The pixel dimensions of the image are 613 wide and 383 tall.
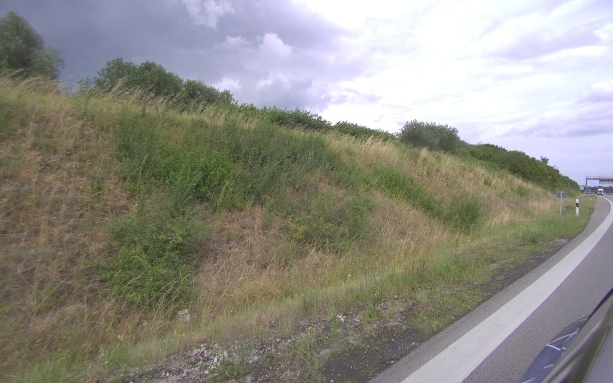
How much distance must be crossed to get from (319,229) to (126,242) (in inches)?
166

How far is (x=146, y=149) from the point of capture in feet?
25.5

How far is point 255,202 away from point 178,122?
4105mm

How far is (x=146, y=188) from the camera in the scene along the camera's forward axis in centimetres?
698

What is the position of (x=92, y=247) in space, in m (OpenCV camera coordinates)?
(-3.44, 0.94, 5.20)

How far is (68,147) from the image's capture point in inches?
273

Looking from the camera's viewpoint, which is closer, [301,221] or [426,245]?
[301,221]

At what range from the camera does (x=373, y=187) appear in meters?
13.0

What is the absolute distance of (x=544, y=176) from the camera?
5008 cm

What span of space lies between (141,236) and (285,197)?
176 inches

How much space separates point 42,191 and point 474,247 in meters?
9.58

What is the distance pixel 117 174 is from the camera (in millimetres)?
6863

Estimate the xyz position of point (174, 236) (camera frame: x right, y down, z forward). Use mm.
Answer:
(-2099, 764, 5212)

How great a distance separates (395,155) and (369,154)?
315cm

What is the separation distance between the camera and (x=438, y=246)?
9.81m

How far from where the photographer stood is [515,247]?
817cm

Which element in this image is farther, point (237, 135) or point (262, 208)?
point (237, 135)

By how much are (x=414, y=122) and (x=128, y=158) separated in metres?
44.7

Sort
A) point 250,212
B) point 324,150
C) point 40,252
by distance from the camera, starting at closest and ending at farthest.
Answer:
point 40,252 < point 250,212 < point 324,150

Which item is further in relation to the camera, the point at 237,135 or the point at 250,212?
the point at 237,135

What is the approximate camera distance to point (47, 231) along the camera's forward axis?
196 inches

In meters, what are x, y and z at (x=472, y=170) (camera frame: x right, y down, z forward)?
(13.80, -1.32, 25.79)

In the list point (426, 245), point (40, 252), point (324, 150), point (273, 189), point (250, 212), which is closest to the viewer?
point (40, 252)
